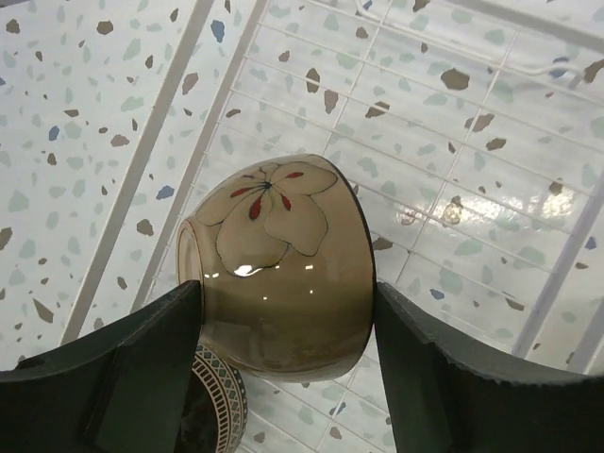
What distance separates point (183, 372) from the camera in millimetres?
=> Roughly 119 mm.
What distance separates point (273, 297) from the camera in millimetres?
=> Roughly 130 mm.
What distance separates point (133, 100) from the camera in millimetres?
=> Roughly 349 mm.
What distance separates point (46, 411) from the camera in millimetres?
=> Roughly 56 mm.
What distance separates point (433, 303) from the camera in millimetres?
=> Roughly 282 mm.
